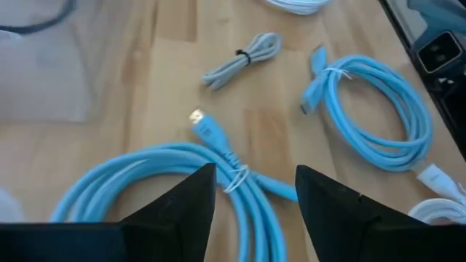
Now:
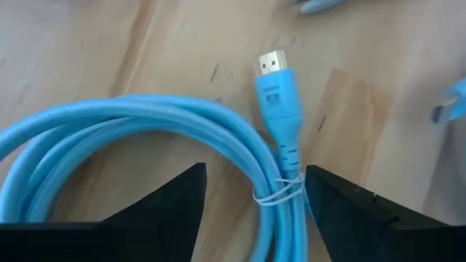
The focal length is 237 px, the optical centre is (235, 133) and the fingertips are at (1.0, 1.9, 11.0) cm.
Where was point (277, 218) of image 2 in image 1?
[243, 195]
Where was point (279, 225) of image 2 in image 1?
[247, 200]
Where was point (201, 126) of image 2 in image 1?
[183, 155]
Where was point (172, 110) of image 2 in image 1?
[164, 150]
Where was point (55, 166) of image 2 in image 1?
[101, 203]
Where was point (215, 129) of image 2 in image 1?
[192, 156]
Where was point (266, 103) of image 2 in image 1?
[205, 136]
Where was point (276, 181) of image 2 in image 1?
[231, 172]
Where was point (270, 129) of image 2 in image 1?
[214, 147]
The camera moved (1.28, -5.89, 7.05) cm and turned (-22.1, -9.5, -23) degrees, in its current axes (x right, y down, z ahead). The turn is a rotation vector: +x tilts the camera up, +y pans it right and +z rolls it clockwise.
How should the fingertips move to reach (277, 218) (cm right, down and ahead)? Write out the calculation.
In image 1: (243, 195)
Lens distortion: small
Without the rotation = (243, 195) rotated by (22.1, 9.5, 23) degrees = (275, 111)
Shift in y = 111 - 218 = -107 px
Pixels from centre = 111 - 133 = -22 px
Depth = (focal length × move down - pixels from centre × move ahead) / shift = (237 × (-5.89) - (-22) × 7.05) / (-107) = (-1395.93 - (-155.1)) / (-107) = -1240.83 / (-107) = 11.6 cm
Right of the camera = (x - centre x) × depth / focal length = (277 - 235) × 11.6 / 237 = 2.1 cm
Down from the camera = (y - centre y) × depth / focal length = (218 - 133) × 11.6 / 237 = 4.2 cm
From the fingertips = (right, down, depth) - fingertips = (2.1, 4.2, 11.6) - (1.0, 1.9, 11.0) = (1.1, 2.3, 0.6) cm
Between the fingers? no
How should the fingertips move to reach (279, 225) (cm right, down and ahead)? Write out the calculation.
In image 1: (247, 200)
Lens distortion: small
Without the rotation = (247, 200) rotated by (22.1, 9.5, 23) degrees = (277, 117)
Shift in y = 117 - 225 = -108 px
Pixels from centre = 117 - 133 = -16 px
Depth = (focal length × move down - pixels from centre × move ahead) / shift = (237 × (-5.89) - (-16) × 7.05) / (-108) = (-1395.93 - (-112.8)) / (-108) = -1283.13 / (-108) = 11.9 cm
Right of the camera = (x - centre x) × depth / focal length = (279 - 235) × 11.9 / 237 = 2.2 cm
Down from the camera = (y - centre y) × depth / focal length = (225 - 133) × 11.9 / 237 = 4.6 cm
From the fingertips = (right, down, depth) - fingertips = (2.2, 4.6, 11.9) - (1.0, 1.9, 11.0) = (1.2, 2.7, 0.9) cm
Between the fingers? no
